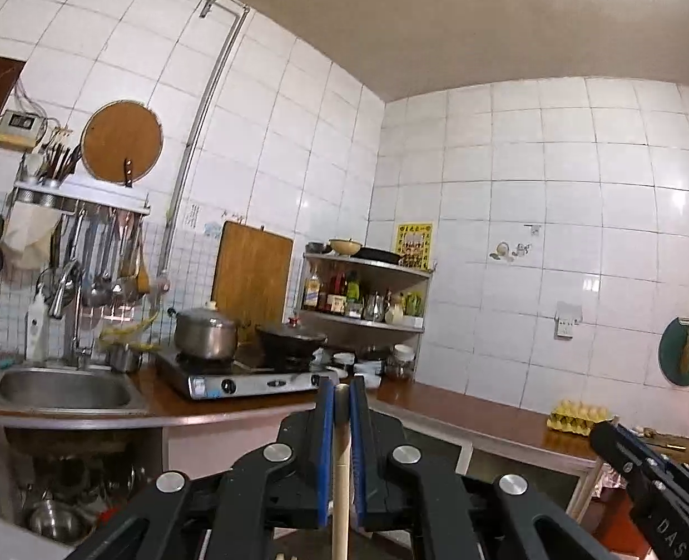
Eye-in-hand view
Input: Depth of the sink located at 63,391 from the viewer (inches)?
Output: It's 28.8 in away.
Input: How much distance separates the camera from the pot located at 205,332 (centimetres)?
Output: Close to 111.1 cm.
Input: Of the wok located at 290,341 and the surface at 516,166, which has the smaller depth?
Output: The closer one is the wok located at 290,341.
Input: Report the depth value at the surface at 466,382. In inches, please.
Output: Somewhere near 68.7 in.
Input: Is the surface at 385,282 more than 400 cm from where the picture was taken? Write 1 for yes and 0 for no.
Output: 0
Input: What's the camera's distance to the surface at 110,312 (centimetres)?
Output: 112.3 cm from the camera.
